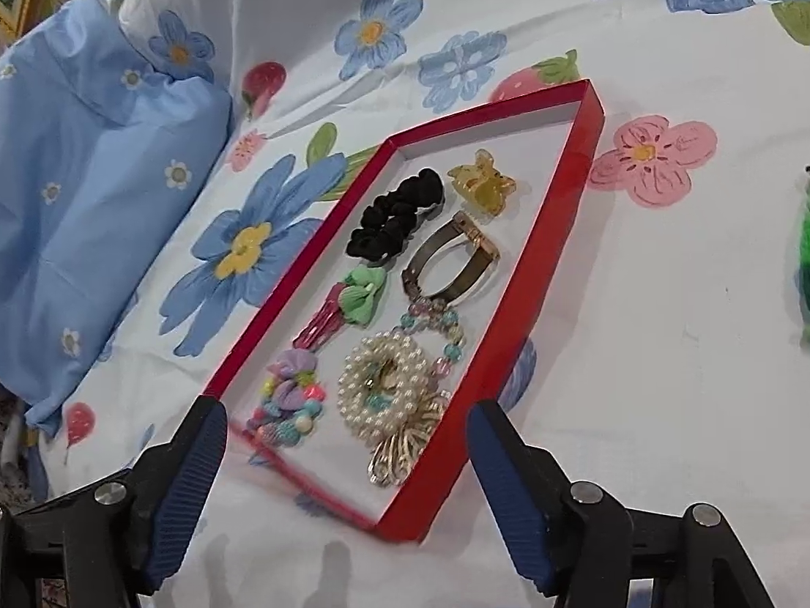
Input: Could you figure out which of the shallow red tray at [587, 127] and the light blue pillow at [61, 222] is farther away?
Options: the light blue pillow | the shallow red tray
Output: the light blue pillow
Input: Is the watch at [448, 256] farther from the camera than the black scrunchie at [395, 212], or is it the other way around?
Options: the watch | the black scrunchie
Output: the black scrunchie
Input: If you measured the black scrunchie at [395, 212] with a tape, what would you get along its longest side?
Options: 21.8 cm | 8.5 cm | 13.6 cm
Output: 8.5 cm
